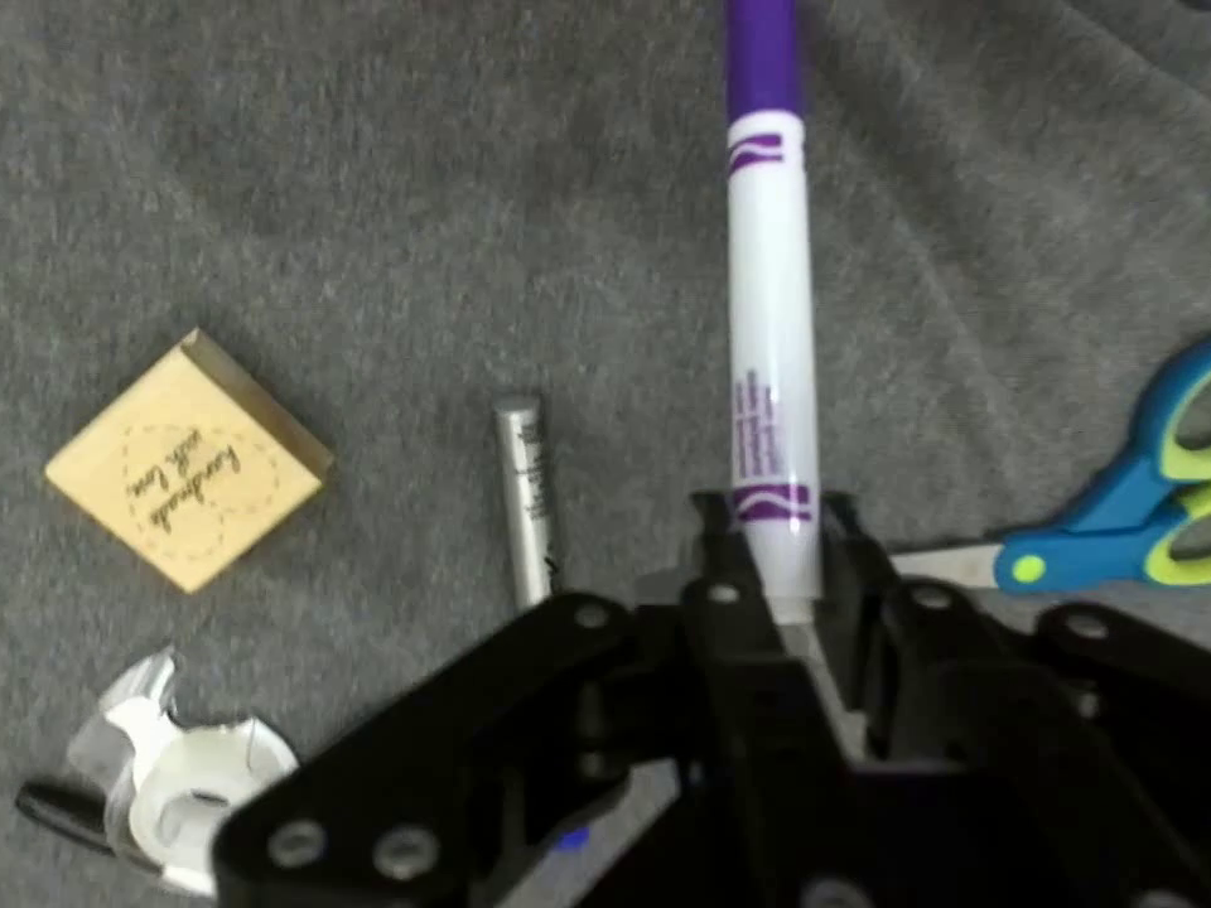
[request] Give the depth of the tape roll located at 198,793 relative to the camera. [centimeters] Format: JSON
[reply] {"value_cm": 29.7}
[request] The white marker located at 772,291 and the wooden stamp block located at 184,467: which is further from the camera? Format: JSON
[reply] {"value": "wooden stamp block"}
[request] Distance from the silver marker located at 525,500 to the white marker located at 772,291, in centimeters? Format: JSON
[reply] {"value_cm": 12.9}
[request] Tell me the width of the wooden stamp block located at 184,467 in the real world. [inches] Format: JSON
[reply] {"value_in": 2.2}
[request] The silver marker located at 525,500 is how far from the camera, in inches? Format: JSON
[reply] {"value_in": 10.8}
